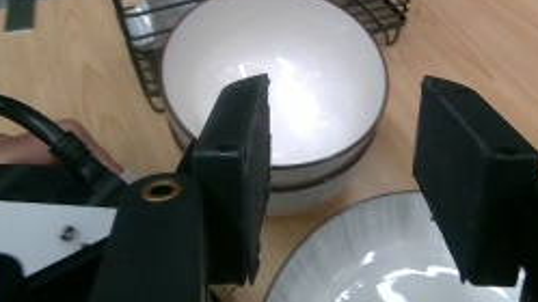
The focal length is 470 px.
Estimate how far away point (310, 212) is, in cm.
28.2
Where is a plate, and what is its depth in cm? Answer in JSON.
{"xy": [370, 294], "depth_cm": 23.7}
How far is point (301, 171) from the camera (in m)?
0.210
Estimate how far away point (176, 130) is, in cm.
22.3
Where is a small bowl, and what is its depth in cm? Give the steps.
Pixel: (269, 31)
Edges: (186, 17), (361, 154)
Span in the image = √((361 - 186)² + (154 - 17)²) = 222 px
Physical span ≈ 11.5 cm
Depth = focal length × physical span / span in the image = 470 × 11.5 / 222 = 24.3 cm
